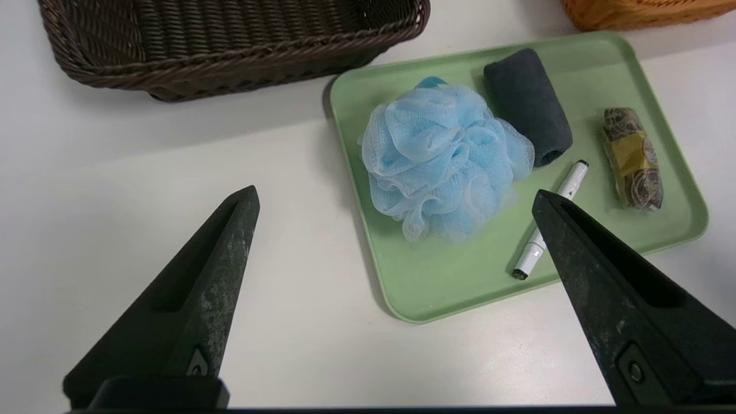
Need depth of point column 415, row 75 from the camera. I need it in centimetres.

around 41.7 cm

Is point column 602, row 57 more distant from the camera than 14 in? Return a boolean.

true

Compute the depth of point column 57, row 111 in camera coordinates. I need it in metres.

around 0.360 m

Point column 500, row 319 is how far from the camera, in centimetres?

around 36.4 cm

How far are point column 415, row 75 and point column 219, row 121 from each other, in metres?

around 0.217 m

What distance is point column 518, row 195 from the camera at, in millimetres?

around 397 mm

